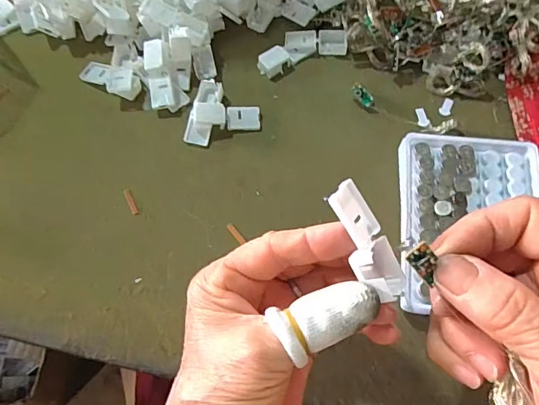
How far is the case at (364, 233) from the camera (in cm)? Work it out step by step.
Opposite edges: (338, 186), (395, 301)
Actual size ≈ 5.6 cm
Apparent size = sqrt((395 - 338)^2 + (301 - 186)^2) = 128 px
Focal length ≈ 440 px
Depth = focal length * actual size / apparent size = 440 * 5.6 / 128 = 19.2 cm
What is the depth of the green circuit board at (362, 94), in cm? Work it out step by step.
Opposite edges: (352, 86), (373, 107)
Actual size ≈ 2.5 cm
Apparent size = sqrt((373 - 352)^2 + (107 - 86)^2) = 30 px
Depth = focal length * actual size / apparent size = 440 * 2.5 / 30 = 36.7 cm
